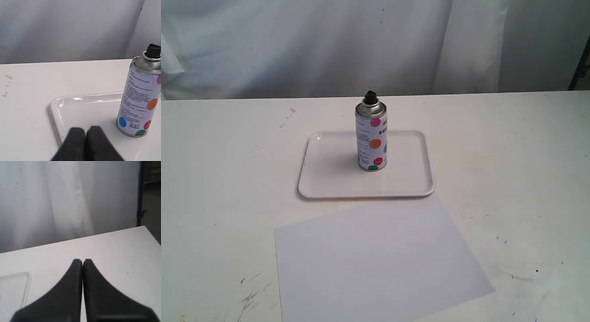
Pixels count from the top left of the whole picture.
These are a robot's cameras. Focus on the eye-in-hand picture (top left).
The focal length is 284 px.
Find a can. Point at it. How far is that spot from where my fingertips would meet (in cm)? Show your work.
Where the fingertips would meet: at (88, 158), depth ≈ 12.0 cm
Can: at (142, 98), depth ≈ 48.6 cm
Forward = object depth − fingertip depth = 48.6 − 12.0 = 36.6 cm
Right of the fingertips ≈ 9.7 cm
Down from the fingertips ≈ -0.5 cm
Straight-line distance = √(forward² + right² + down²) = √(36.6² + 9.7² + (-0.5)²) = 37.9 cm
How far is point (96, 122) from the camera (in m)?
0.564
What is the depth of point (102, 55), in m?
0.976
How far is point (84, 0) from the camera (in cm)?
84.9
